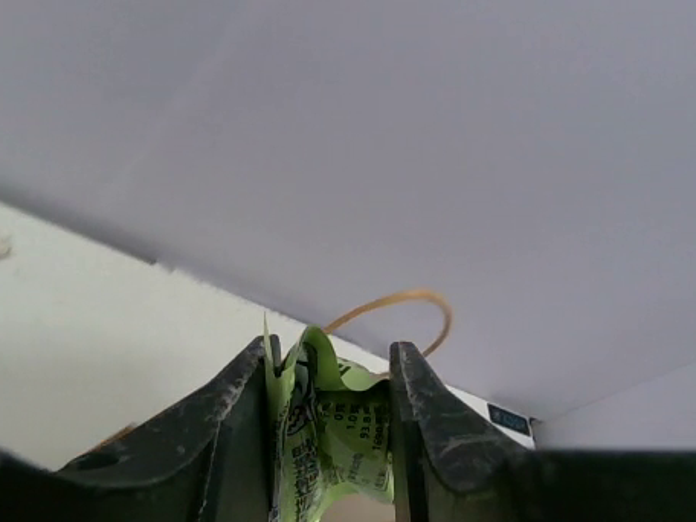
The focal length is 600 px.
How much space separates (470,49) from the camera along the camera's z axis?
484mm

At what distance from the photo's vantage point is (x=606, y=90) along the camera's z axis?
515 millimetres

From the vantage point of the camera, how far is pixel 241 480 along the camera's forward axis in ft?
0.35

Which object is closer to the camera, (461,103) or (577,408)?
(461,103)

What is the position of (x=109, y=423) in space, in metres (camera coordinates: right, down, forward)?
(-0.210, 0.143, 0.523)

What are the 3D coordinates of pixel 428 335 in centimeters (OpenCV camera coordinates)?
(10.8, 10.0, 80.2)

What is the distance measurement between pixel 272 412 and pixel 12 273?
0.49 metres

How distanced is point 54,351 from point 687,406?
85.2cm

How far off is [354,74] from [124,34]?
179 mm

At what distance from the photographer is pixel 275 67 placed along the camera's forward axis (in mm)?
488

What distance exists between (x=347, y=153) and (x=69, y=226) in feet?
0.97

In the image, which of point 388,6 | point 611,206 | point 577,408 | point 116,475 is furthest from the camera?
point 577,408

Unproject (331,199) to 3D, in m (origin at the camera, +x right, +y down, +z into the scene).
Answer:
(-0.016, -0.061, 0.603)

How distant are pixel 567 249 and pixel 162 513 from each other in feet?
2.19

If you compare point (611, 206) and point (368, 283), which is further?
point (368, 283)

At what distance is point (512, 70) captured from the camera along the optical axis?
0.50 metres

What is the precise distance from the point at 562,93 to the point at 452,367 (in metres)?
0.47

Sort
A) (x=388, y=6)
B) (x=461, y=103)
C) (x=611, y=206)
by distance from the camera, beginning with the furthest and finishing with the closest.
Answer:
1. (x=611, y=206)
2. (x=461, y=103)
3. (x=388, y=6)

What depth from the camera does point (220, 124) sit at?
528 mm

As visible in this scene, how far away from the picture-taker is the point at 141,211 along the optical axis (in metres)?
0.61

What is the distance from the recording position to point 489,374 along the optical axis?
89.4 cm

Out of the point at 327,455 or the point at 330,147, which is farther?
the point at 330,147

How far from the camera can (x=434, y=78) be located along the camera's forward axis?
502 millimetres
